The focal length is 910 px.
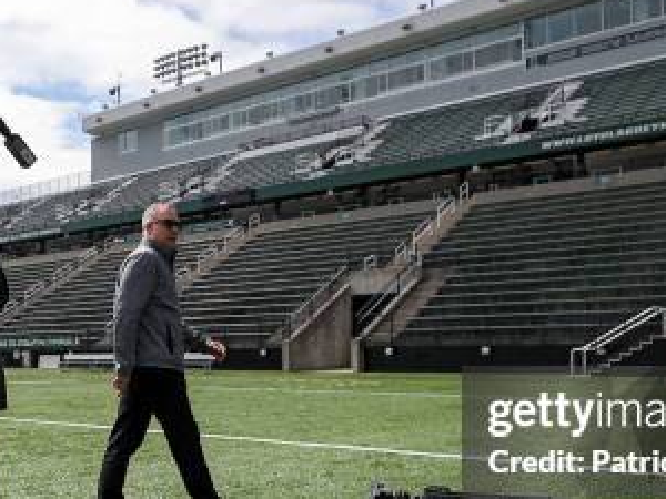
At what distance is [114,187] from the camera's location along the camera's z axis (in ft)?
186

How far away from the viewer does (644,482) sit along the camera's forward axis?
19.9 ft

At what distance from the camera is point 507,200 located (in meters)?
31.3

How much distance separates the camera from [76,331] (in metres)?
34.8

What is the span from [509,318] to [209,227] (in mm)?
23801

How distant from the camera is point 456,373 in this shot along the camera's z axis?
21419 millimetres

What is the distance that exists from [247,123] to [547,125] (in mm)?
22011

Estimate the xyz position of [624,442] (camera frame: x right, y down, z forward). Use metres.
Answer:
(2.03, 1.34, 6.25)

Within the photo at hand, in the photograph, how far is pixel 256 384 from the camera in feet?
61.3

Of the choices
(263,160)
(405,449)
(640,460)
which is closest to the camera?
(640,460)

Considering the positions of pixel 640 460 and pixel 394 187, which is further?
pixel 394 187

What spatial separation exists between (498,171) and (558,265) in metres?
11.8

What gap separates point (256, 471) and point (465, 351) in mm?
15540

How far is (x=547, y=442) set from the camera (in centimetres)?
622

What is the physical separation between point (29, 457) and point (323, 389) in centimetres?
926

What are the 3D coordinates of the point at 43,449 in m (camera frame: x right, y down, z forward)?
(-2.73, 1.88, 8.51)

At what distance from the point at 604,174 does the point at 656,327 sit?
13.1 m

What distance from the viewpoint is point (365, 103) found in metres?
45.9

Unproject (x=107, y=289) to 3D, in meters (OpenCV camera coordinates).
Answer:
(-9.73, 1.74, 39.32)

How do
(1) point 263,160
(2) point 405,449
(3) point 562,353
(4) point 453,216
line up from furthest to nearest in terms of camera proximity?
(1) point 263,160
(4) point 453,216
(3) point 562,353
(2) point 405,449

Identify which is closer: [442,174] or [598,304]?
[598,304]

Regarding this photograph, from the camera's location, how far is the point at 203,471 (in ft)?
16.2

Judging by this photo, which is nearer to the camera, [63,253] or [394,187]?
[394,187]
